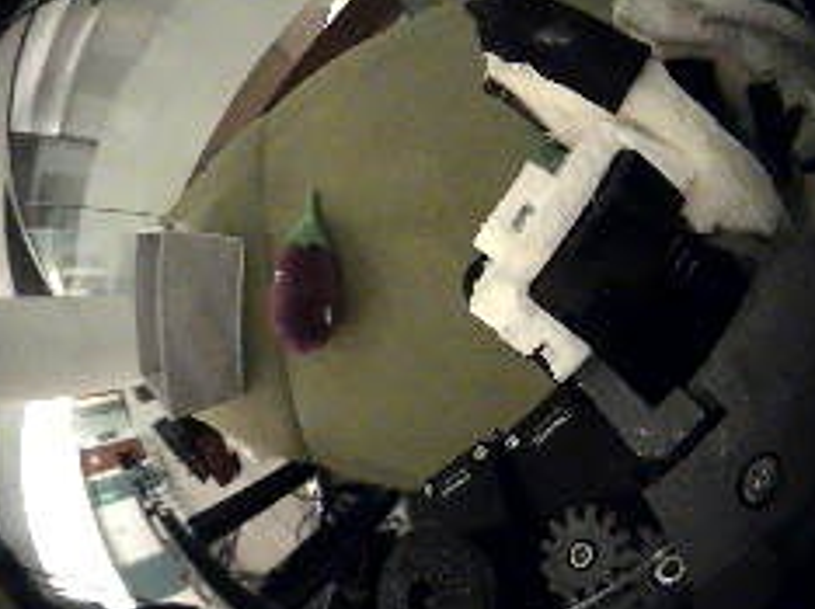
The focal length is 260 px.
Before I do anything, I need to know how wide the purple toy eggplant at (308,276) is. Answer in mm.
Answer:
69 millimetres
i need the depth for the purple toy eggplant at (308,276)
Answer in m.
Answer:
0.283 metres
